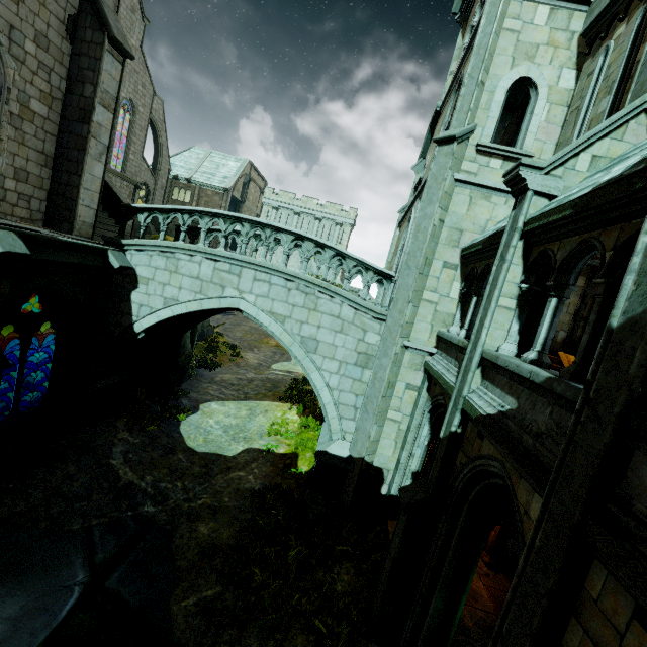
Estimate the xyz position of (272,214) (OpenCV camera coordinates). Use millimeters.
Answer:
(-7516, -15999, 47625)

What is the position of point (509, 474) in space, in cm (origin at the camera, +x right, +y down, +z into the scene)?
(254, 207, 442)

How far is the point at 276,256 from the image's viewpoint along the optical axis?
4800cm

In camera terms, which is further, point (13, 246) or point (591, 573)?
point (13, 246)

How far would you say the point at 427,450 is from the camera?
8922 millimetres

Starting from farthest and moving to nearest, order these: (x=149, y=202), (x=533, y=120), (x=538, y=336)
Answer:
(x=149, y=202), (x=533, y=120), (x=538, y=336)

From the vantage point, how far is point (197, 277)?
10.1m

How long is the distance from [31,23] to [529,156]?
1370 cm

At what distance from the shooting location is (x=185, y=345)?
1414 centimetres

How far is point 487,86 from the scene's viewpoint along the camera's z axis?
8.62 metres

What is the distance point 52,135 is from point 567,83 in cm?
1477

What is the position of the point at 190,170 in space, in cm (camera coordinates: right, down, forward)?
(-1925, -2218, 4684)

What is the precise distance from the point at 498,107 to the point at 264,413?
1378 centimetres

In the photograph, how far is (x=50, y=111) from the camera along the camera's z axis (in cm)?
968

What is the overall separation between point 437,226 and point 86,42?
1179 centimetres

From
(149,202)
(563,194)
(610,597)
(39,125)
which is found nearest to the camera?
(610,597)

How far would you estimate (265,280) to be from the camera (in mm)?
9938

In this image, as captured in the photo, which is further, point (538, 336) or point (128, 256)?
point (128, 256)

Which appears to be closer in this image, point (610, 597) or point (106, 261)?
point (610, 597)

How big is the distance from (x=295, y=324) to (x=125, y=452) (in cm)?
647

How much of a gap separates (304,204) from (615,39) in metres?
42.5

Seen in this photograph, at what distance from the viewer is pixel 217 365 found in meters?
20.3

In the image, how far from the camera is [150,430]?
37.2ft
